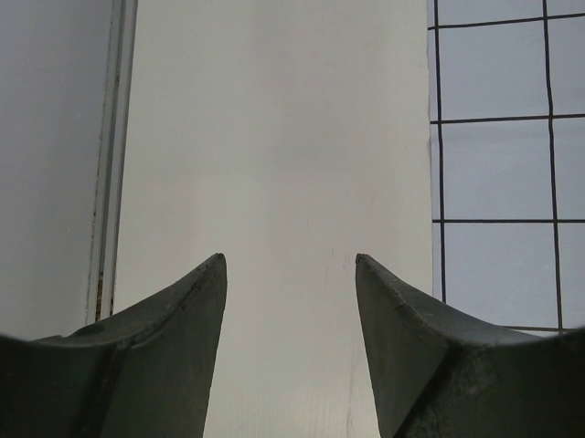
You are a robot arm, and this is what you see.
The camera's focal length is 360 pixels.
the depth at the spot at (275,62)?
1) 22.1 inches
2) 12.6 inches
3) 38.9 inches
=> 2
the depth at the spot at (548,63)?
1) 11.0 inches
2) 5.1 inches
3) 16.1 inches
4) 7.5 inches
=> 1
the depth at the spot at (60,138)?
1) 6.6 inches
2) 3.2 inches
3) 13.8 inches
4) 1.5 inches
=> 3
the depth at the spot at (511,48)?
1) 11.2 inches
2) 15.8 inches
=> 1
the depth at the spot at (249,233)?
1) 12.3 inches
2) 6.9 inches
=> 1
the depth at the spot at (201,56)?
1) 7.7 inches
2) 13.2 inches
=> 2
